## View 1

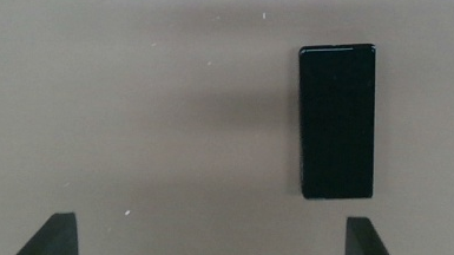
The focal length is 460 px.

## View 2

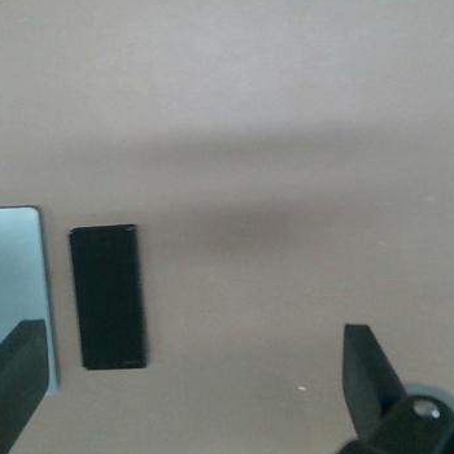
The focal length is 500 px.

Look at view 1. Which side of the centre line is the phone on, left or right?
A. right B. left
A
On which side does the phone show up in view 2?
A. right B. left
B
